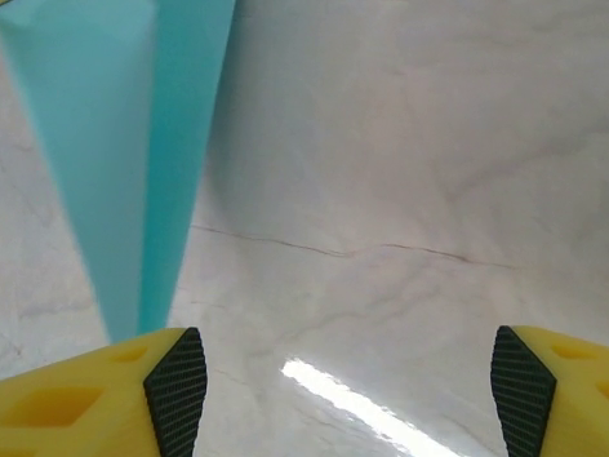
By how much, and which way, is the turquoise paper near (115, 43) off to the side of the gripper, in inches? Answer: 2.3 in to the left
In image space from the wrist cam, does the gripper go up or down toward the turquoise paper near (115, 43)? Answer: up
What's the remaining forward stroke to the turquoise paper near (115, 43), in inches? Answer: 2.3 in
